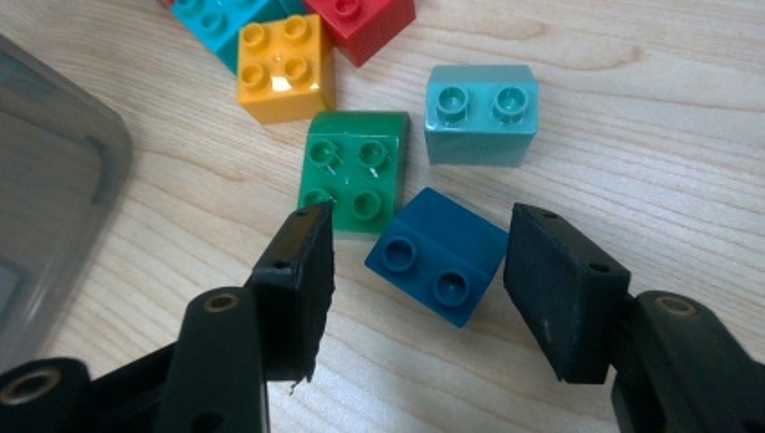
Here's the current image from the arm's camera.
1. Which side of the yellow brick at (285, 74) is the dark blue block at (437, 255) not on, left or right?
left
2. With y growing downward, would a filter keeping objects whose y is smaller than the y of the yellow brick at (285, 74) keep the dark blue block at (437, 255)?
no
3. To bring the dark blue block at (437, 255) into the middle of the view after focusing on the yellow brick at (285, 74), should I tell the operator to pan left or right?
right
